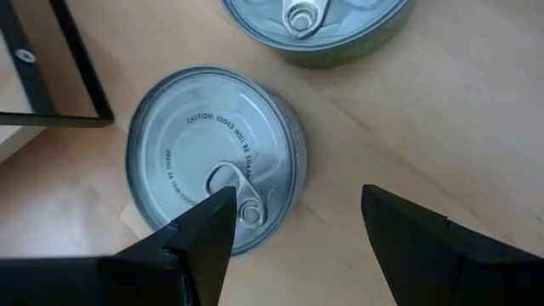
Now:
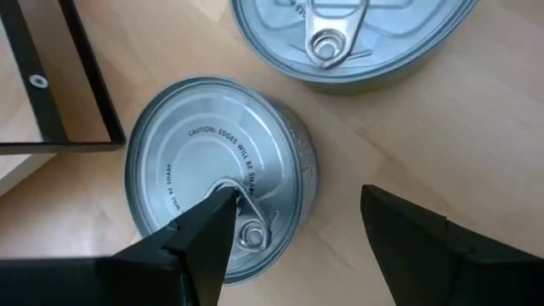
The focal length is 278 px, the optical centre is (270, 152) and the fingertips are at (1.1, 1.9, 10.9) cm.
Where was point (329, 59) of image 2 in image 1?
[303, 30]
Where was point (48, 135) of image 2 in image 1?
[37, 108]
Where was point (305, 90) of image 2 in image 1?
[284, 64]
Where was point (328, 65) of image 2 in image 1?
[303, 35]
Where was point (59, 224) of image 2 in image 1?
[48, 201]
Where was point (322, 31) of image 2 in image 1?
[297, 5]
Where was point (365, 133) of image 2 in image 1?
[344, 106]
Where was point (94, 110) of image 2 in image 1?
[81, 86]
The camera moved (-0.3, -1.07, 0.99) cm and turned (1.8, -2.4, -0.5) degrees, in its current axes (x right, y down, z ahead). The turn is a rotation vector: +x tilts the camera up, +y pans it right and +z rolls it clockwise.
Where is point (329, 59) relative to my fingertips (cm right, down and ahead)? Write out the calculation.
Same point in image 1: (303, 30)
Lens distortion: small
Without the rotation = (303, 30) rotated by (-1.8, 2.4, 0.5) degrees = (315, 40)
Parallax in y = 40 − 59 = -19 px
Pixels from centre = 40 − 152 = -112 px
Depth = (focal length × move down − pixels from centre × move ahead) ÷ parallax = (278 × (-1.07) − (-112) × 0.99) ÷ (-19) = (-297.46 − (-110.88)) ÷ (-19) = -186.58 ÷ (-19) = 9.8 cm
Right of the camera = (x − centre x) × depth ÷ focal length = (329 − 270) × 9.8 ÷ 278 = 2.1 cm
Down from the camera = (y − centre y) × depth ÷ focal length = (59 − 152) × 9.8 ÷ 278 = -3.3 cm
Offset = (right, down, depth) − fingertips = (2.1, -3.3, 9.8) − (1.1, 1.9, 10.9) = (1.0, -5.2, -1.1) cm
Is that point where the fingertips would close? no
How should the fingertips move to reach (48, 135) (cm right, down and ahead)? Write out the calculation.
Same point in image 1: (37, 108)
Lens distortion: small
Without the rotation = (37, 108) rotated by (-1.8, 2.4, 0.5) degrees = (57, 116)
Parallax in y = 116 − 135 = -19 px
Pixels from centre = 116 − 152 = -36 px
Depth = (focal length × move down − pixels from centre × move ahead) ÷ parallax = (278 × (-1.07) − (-36) × 0.99) ÷ (-19) = (-297.46 − (-35.64)) ÷ (-19) = -261.82 ÷ (-19) = 13.8 cm
Right of the camera ≈ -11.2 cm
Down from the camera ≈ -0.8 cm
Offset = (right, down, depth) − fingertips = (-11.2, -0.8, 13.8) − (1.1, 1.9, 10.9) = (-12.3, -2.7, 2.9) cm
Is that point where the fingertips would close? no
